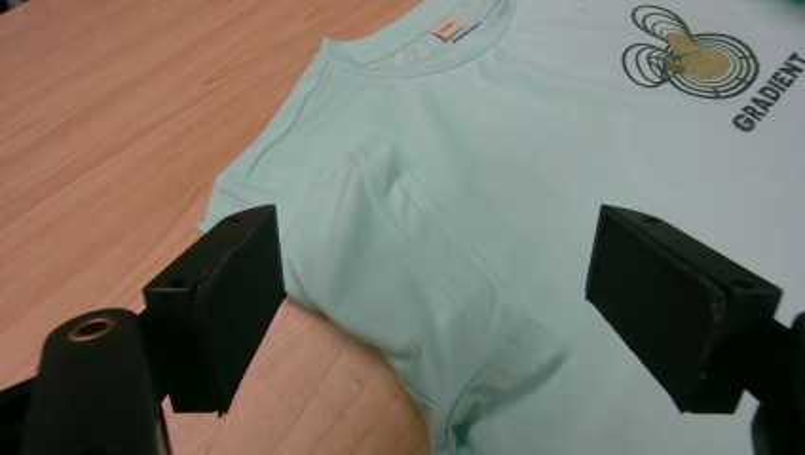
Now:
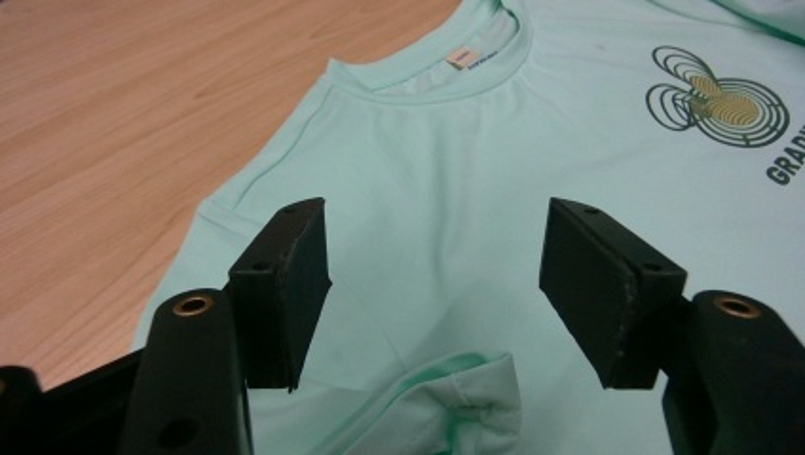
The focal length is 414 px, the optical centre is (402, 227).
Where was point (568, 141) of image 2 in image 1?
[547, 103]
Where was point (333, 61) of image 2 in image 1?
[326, 40]
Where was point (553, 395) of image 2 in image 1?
[528, 324]
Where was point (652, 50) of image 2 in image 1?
[631, 10]
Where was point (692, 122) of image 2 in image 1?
[665, 78]
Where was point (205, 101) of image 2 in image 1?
[214, 86]
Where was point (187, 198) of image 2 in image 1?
[204, 174]
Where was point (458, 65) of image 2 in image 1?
[443, 36]
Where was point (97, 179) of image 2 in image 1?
[125, 162]
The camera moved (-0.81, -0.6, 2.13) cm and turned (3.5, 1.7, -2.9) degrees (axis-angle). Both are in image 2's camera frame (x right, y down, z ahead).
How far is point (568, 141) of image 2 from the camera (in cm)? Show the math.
In image 1: (547, 103)
Lens distortion: small
Corrected for the turn = (547, 103) rotated by (-3.5, -1.7, 2.9) degrees = (536, 138)
Parallax in x = 536 - 568 = -32 px
Pixels from centre = 536 - 402 = 134 px
Depth = (focal length * move right - pixels from centre * move ahead) / parallax = (414 * (-0.81) - 134 * 2.13) / (-32) = (-335.34 - 285.42) / (-32) = -620.76 / (-32) = 19.4 cm
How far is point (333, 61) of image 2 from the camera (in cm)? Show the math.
In image 1: (326, 40)
Lens distortion: small
Corrected for the turn = (326, 40) rotated by (-3.5, -1.7, 2.9) degrees = (324, 65)
Parallax in x = 324 - 333 = -9 px, too small to triangulate
Depth by eye ~ 23.2 cm
